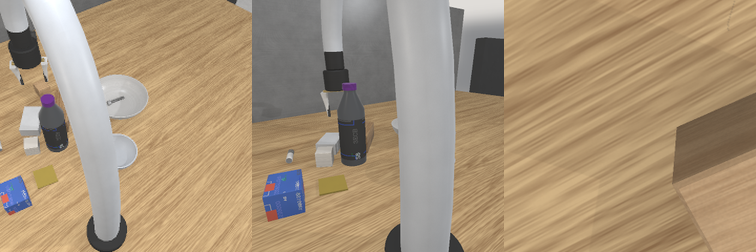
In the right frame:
As for the point at (671, 203) and the point at (688, 173), the farther away is the point at (671, 203).
The point at (596, 147) appears at a camera distance of 6.3 in.
In the real scene, the point at (742, 196) and the point at (596, 147) are separated by 2.2 in, point to point.
In this image, the depth of the point at (742, 196) is roughly 4.6 in.
Seen from the camera, the point at (530, 235) lies at a depth of 6.9 in.
Measured point to point, the point at (688, 173) and the point at (671, 203) are 1.8 in apart.
